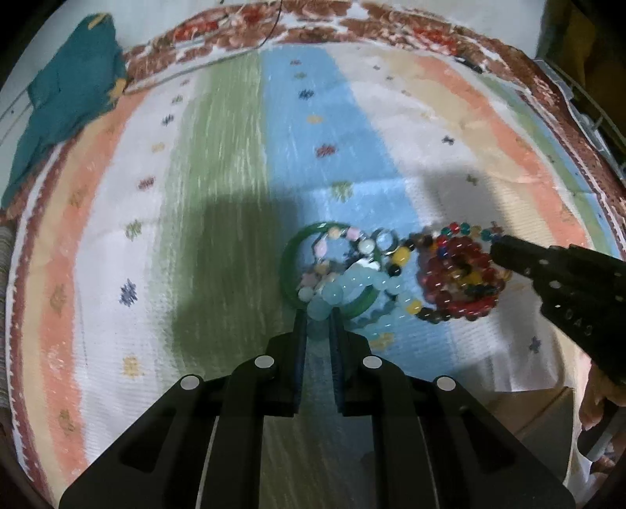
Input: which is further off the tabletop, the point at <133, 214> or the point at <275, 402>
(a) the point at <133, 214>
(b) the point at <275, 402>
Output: b
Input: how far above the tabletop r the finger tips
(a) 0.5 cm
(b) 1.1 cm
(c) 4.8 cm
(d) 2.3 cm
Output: d
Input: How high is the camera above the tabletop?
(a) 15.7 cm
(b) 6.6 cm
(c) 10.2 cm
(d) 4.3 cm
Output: a
